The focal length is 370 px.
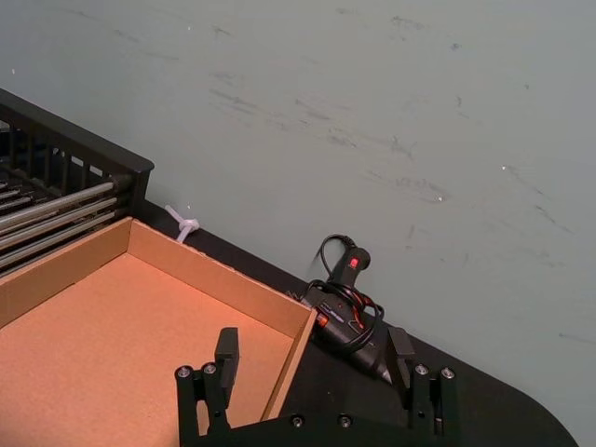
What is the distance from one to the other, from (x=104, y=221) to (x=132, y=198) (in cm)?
3.2

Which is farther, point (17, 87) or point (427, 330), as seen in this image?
point (17, 87)

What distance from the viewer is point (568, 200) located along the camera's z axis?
1.104 feet

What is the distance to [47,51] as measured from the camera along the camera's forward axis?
45.2 cm

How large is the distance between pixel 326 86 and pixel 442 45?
0.111 meters

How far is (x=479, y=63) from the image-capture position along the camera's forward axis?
0.321m

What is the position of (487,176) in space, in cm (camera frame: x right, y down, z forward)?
(18.0, -5.0, 35.0)

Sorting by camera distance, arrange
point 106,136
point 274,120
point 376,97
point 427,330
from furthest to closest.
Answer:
point 106,136
point 427,330
point 274,120
point 376,97

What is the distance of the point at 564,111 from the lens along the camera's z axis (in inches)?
12.38

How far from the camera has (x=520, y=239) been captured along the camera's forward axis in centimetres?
36.0

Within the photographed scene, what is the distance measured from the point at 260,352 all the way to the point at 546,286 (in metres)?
0.292

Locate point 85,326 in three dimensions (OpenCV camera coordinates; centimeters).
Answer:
(-16.2, 7.4, 27.5)

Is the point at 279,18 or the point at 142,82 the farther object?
the point at 142,82

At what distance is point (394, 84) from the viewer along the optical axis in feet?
1.137

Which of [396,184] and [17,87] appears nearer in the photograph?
[396,184]

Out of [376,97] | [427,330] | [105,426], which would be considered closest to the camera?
[105,426]

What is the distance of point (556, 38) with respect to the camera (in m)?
0.299

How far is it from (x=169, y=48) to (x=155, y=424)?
369 mm

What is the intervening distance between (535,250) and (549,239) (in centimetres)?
1.7

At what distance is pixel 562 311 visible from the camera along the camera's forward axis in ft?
1.219

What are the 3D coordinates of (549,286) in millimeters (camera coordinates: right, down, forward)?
(252, 58, 367)

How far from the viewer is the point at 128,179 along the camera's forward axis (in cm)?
33.0

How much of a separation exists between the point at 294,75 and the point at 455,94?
6.14 inches
